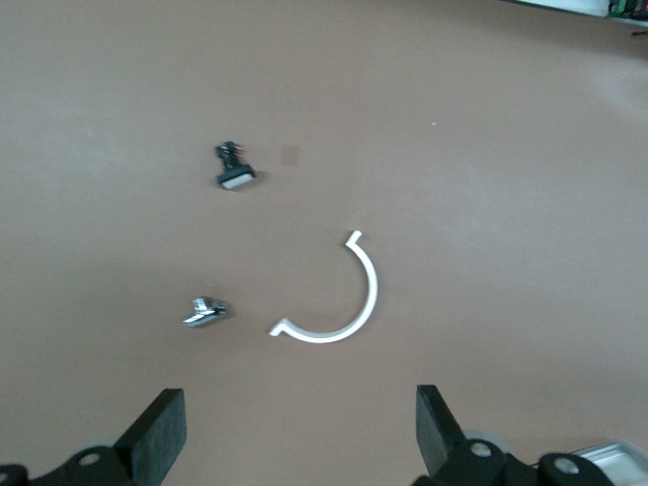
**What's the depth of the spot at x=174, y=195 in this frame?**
Roughly 57.2 cm.

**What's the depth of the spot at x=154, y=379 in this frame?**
Roughly 58.3 cm.

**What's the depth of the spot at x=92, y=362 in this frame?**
Roughly 58.2 cm.

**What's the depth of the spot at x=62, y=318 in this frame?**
Roughly 57.9 cm.

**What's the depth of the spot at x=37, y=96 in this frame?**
Roughly 56.5 cm.

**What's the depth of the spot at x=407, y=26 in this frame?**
Roughly 56.2 cm.

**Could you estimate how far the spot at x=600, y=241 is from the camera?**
Roughly 57.4 cm.

